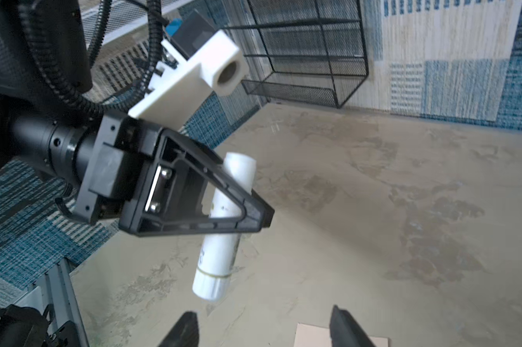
how do i move the hand so it points straight at the white glue stick, left/right and up/down
Measure in centimeters.
Answer:
Left: 1.5cm, then up: 1.6cm
how far in front of the tool tip is the white glue stick, along the approach
A) 2.6cm
B) 5.1cm
C) 19.5cm
D) 10.0cm
Answer:
D) 10.0cm
